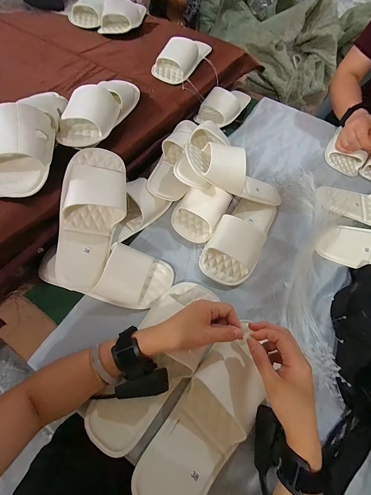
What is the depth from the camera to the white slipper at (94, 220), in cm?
41.1
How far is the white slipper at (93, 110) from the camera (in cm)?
45.8
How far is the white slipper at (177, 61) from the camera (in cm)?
61.4
